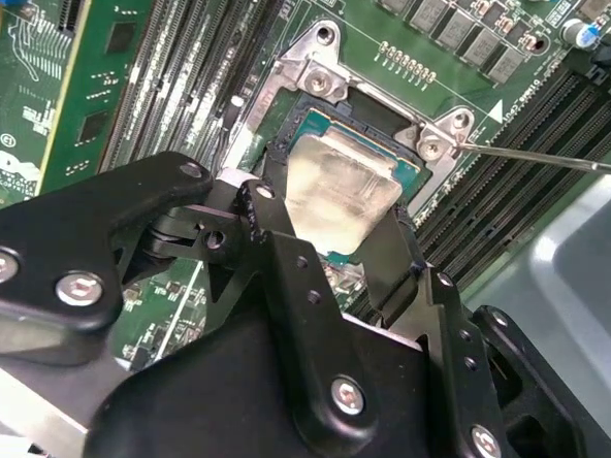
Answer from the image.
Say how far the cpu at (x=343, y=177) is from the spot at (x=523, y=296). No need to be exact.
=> 9 centimeters
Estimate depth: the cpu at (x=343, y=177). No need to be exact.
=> 14 centimeters
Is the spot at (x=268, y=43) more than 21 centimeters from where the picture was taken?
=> no
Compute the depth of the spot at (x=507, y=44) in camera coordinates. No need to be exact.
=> 13 centimeters
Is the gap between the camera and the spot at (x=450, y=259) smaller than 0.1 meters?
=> no
